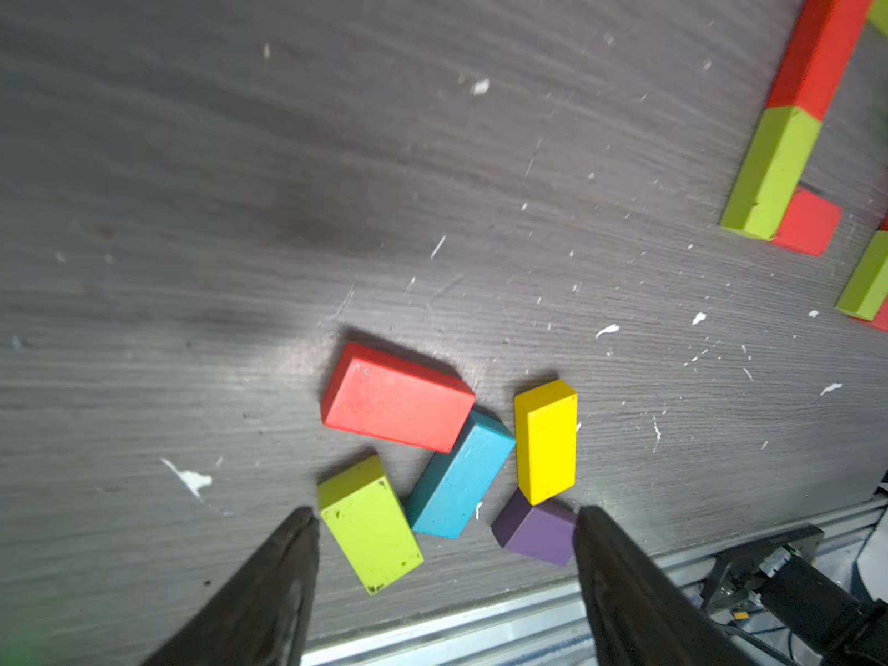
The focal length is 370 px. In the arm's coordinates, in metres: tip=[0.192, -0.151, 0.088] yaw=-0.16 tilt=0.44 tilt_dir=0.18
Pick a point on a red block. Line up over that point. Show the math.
Red block: pixel (387, 398)
Spot straight below the gripper: (377, 408)
Gap right in the image ≈ 0.004 m
Gap up in the image ≈ 0.003 m
Image right, in the arm's axes = (cos(yaw), sin(yaw)) = (cos(-0.16), sin(-0.16)) = (0.987, -0.159)
Image up, in the arm's axes = (-sin(yaw), cos(yaw)) = (0.159, 0.987)
Move = gap right × image right + gap up × image up = 0.004 × (0.987, -0.159) + 0.003 × (0.159, 0.987) = (0.004, 0.002) m
New position = tip + move = (0.192, -0.151) + (0.004, 0.002) = (0.196, -0.149) m
Length of the move = √(0.004² + 0.002²) = 0.004 m
Already lined up (within 0.02 m)? 0.004 < 0.02, so yes
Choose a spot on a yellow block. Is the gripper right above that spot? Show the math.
Yellow block: pixel (546, 408)
Spot straight below the gripper: (377, 408)
Gap right in the image ≈ 0.083 m
Gap up in the image ≈ -0.020 m
Image right, in the arm's axes = (cos(yaw), sin(yaw)) = (cos(-0.16), sin(-0.16)) = (0.987, -0.159)
Image up, in the arm's axes = (-sin(yaw), cos(yaw)) = (0.159, 0.987)
Move = gap right × image right + gap up × image up = 0.083 × (0.987, -0.159) + (-0.020) × (0.159, 0.987) = (0.079, -0.033) m
New position = tip + move = (0.192, -0.151) + (0.079, -0.033) = (0.271, -0.184) m
Length of the move = √(0.079² + (-0.033)²) = 0.086 m
Lined up (within 0.02 m)? 0.086 ≥ 0.02, so no
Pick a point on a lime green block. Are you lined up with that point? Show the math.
Lime green block: pixel (787, 132)
Spot straight below the gripper: (377, 408)
Gap right in the image ≈ 0.215 m
Gap up in the image ≈ 0.101 m
Image right, in the arm's axes = (cos(yaw), sin(yaw)) = (cos(-0.16), sin(-0.16)) = (0.987, -0.159)
Image up, in the arm's axes = (-sin(yaw), cos(yaw)) = (0.159, 0.987)
Move = gap right × image right + gap up × image up = 0.215 × (0.987, -0.159) + 0.101 × (0.159, 0.987) = (0.228, 0.066) m
New position = tip + move = (0.192, -0.151) + (0.228, 0.066) = (0.420, -0.085) m
Length of the move = √(0.228² + 0.066²) = 0.237 m
Lined up (within 0.02 m)? 0.237 ≥ 0.02, so no
